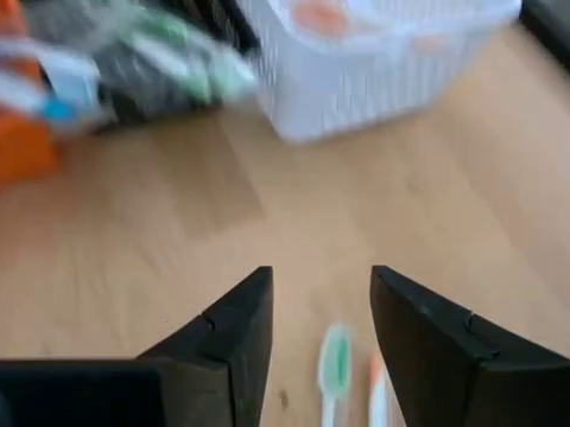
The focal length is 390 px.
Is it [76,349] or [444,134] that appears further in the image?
[444,134]

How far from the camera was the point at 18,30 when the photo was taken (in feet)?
0.59

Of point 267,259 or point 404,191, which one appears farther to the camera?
point 404,191

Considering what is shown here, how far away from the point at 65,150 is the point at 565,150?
340mm

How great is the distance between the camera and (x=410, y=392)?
0.08 metres

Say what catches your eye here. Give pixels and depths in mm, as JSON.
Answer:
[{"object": "green-headed brush", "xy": [334, 362], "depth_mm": 185}]

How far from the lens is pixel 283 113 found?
225 mm

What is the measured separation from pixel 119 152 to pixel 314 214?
0.394ft

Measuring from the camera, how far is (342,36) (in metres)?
0.28

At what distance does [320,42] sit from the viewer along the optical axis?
17.1cm

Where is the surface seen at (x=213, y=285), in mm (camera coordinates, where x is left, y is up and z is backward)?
(37, -37, -196)

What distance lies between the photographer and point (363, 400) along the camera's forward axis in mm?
180

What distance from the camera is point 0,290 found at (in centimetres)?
17.9

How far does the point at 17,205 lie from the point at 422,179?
0.24m

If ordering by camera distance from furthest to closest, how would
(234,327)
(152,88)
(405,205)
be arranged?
(405,205)
(152,88)
(234,327)

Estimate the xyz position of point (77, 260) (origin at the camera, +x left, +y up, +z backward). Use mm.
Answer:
(105, -24, -191)

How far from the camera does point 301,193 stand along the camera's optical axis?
0.23m

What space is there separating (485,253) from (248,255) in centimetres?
14.1
